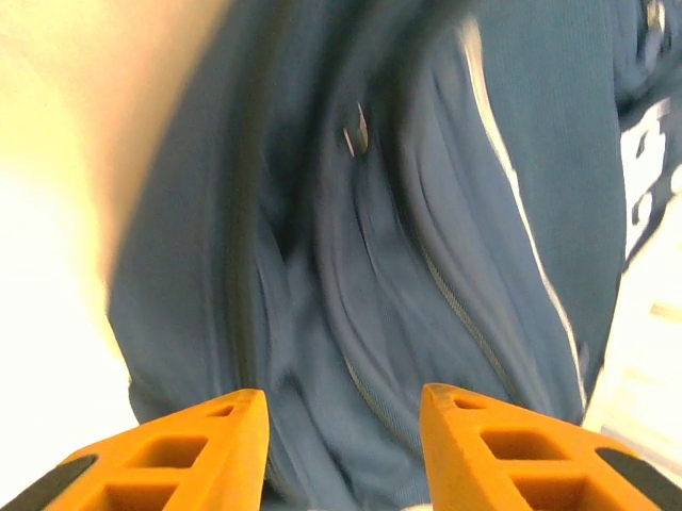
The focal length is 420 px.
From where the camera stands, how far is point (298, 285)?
16.3 centimetres

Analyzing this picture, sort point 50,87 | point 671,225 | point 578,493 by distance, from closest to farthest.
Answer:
point 578,493
point 50,87
point 671,225

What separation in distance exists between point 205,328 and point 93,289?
0.043m

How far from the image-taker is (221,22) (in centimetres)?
15.5

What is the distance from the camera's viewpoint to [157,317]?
0.154 meters

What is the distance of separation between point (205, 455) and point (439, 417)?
4.2cm

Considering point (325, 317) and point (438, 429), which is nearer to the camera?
point (438, 429)

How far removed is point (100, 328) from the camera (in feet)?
0.510

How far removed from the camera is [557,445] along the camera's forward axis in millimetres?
65

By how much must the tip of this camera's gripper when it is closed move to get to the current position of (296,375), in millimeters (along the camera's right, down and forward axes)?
(-17, 15, 73)

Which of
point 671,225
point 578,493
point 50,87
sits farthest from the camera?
point 671,225

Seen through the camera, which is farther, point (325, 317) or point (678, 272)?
point (678, 272)

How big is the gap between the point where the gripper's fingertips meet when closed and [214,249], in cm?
8.0

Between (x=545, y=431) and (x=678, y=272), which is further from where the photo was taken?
(x=678, y=272)

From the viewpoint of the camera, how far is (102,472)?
6.0 cm

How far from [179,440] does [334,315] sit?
0.097 m

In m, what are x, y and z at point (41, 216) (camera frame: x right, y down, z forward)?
(-0.098, -0.012, 0.136)

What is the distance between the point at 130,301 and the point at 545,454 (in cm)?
14.1

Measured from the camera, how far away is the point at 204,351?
0.155 metres

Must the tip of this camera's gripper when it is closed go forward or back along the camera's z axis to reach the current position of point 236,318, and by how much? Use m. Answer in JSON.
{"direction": "forward", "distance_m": 0.058}

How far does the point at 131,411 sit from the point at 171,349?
3.9 cm

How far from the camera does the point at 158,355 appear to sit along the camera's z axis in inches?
6.15

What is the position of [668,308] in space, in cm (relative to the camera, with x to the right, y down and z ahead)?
(55.5, 9.3, 68.7)

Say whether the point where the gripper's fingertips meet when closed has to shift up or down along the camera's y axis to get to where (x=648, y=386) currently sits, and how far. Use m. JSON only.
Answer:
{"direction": "down", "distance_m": 0.184}

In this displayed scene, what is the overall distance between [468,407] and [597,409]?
0.669 m

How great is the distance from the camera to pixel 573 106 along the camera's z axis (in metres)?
0.199

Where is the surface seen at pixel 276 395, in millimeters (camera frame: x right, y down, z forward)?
(-24, 56, 162)
